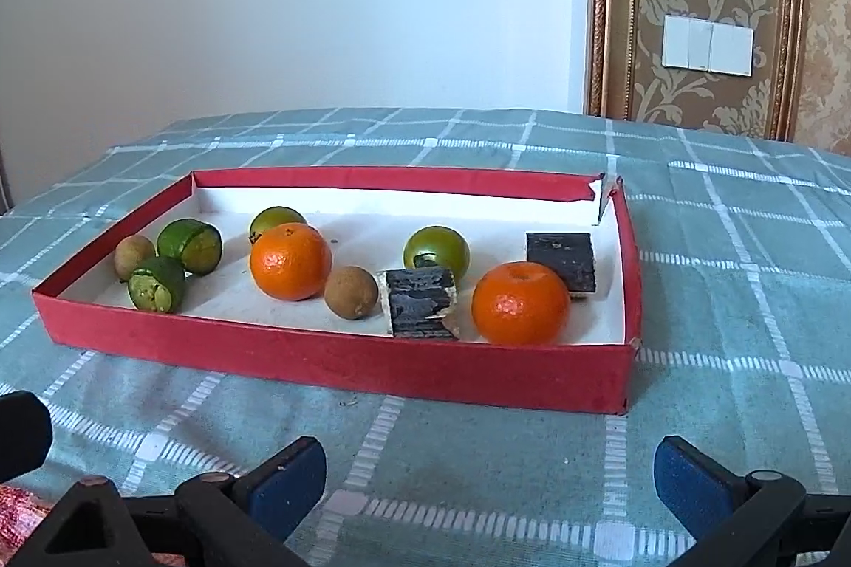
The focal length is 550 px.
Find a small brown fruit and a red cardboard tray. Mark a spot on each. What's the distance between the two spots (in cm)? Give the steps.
Small brown fruit: at (350, 291), depth: about 25.7 cm
Red cardboard tray: at (227, 328), depth: about 20.7 cm
Offset across the image: about 4.3 cm
Depth offset = 25.7 - 20.7 = 5.0 cm
Distance = sqrt(offset across the image^2 + depth offset^2) = sqrt(4.3^2 + 5.0^2) = 6.6 cm
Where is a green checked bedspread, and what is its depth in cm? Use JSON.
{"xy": [826, 334], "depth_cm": 26.2}
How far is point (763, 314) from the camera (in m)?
0.278
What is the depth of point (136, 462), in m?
0.180
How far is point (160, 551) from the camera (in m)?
0.075
